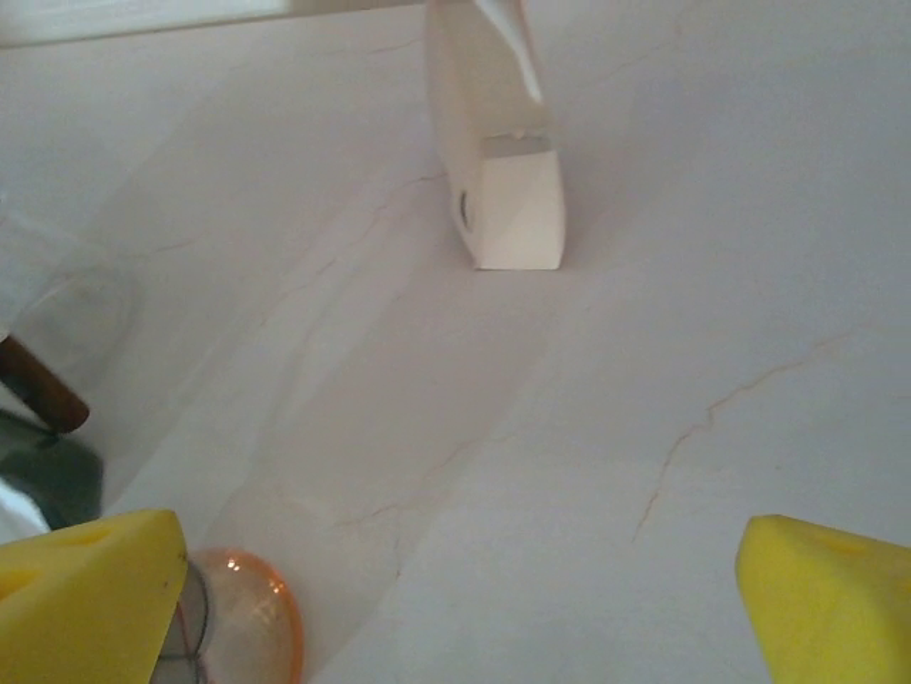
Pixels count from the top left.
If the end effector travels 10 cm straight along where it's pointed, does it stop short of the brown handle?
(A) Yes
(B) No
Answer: (A) Yes
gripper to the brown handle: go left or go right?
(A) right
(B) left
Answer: (B) left
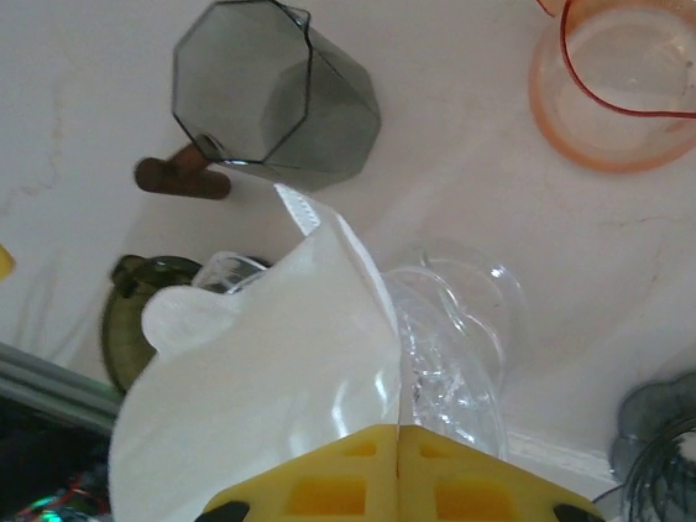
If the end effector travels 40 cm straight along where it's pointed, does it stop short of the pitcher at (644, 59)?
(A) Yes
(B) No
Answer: (B) No
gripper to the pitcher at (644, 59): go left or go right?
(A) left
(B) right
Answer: (B) right
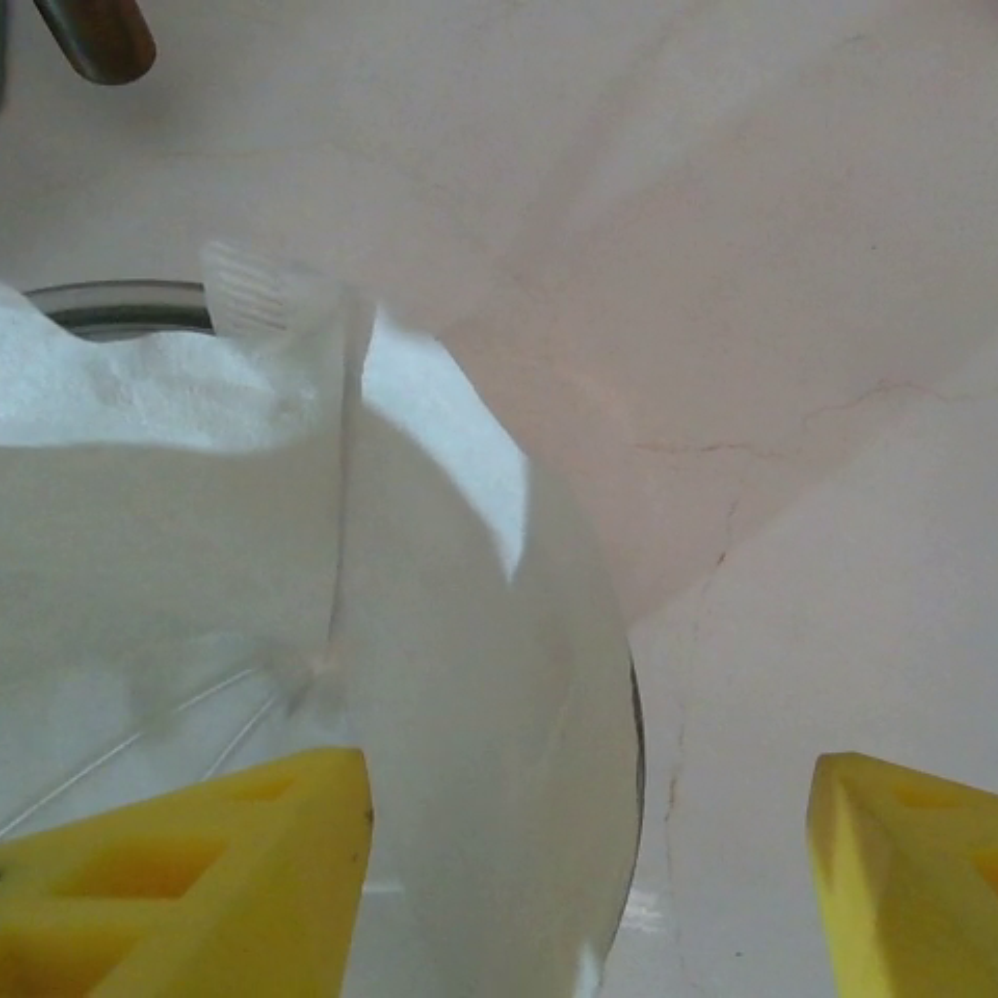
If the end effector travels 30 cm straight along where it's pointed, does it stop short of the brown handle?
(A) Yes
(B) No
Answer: (B) No
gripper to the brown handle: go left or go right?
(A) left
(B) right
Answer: (A) left
